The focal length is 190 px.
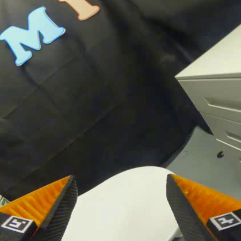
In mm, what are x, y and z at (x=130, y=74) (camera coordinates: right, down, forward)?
(59, -302, 1051)

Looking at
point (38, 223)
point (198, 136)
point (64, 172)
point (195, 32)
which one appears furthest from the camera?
point (198, 136)

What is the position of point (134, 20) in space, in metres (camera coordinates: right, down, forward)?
(0.082, -0.685, 0.988)

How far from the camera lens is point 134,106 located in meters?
1.066

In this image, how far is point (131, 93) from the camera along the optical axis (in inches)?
41.64

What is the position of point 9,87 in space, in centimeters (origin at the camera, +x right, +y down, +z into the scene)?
(-62.2, -19.4, 90.2)

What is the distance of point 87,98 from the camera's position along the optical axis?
996 mm

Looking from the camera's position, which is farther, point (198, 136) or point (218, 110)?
point (198, 136)

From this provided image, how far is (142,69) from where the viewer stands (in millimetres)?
1069

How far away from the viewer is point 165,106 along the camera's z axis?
1126mm

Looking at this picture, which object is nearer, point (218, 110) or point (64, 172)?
point (218, 110)

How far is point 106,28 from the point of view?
99.8 cm

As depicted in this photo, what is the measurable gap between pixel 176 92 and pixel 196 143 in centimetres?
38.6

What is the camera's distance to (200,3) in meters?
0.687

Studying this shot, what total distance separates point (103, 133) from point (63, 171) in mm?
333

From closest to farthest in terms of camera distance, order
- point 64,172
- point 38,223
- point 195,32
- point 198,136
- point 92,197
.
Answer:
1. point 38,223
2. point 92,197
3. point 195,32
4. point 64,172
5. point 198,136

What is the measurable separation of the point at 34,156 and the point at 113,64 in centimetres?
73.0

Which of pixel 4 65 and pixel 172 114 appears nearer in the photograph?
pixel 4 65

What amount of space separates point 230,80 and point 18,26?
1.167 m

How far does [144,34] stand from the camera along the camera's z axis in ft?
3.328

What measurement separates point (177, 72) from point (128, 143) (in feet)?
1.869

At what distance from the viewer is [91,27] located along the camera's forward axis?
97.6 centimetres

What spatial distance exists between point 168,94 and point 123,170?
1.931ft
